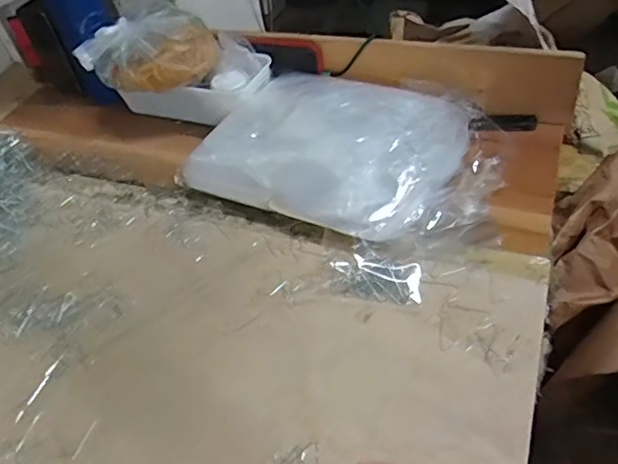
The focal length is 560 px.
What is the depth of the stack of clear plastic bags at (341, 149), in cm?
60.3
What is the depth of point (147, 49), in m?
0.626
